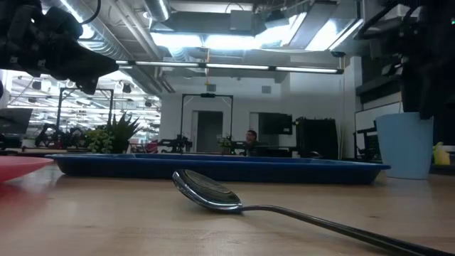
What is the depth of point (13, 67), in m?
0.375
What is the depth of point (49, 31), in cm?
36.6
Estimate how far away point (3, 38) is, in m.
0.360
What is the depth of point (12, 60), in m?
0.356
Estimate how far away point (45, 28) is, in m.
0.368
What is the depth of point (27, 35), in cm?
29.6
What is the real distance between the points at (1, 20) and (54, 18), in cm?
7.4
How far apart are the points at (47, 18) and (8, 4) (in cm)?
11.1
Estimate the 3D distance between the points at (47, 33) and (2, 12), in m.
0.076
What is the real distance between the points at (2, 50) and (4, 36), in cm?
2.5
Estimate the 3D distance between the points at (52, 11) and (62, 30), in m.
0.031
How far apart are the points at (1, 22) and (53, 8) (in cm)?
8.2
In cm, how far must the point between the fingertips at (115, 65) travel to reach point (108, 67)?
1.2
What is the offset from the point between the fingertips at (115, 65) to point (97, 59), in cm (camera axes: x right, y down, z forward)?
-2.1, -0.5, -1.6
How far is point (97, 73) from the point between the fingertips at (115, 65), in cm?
3.4
